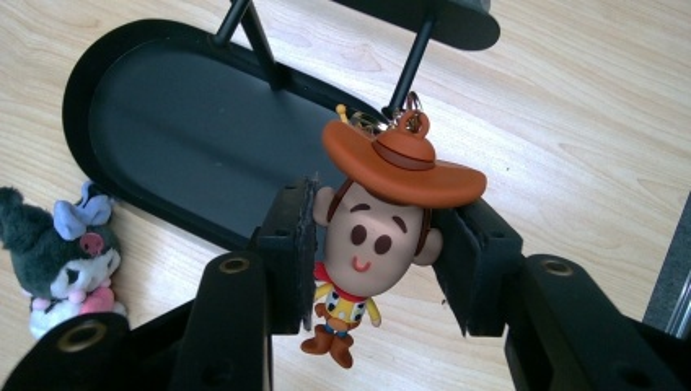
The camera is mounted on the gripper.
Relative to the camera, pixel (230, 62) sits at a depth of 0.31 metres.
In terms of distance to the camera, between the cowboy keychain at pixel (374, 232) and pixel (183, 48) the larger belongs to pixel (183, 48).
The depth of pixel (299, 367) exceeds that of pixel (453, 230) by 0.21 metres.
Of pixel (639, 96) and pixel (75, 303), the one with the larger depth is pixel (639, 96).
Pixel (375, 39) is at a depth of 0.32 metres.
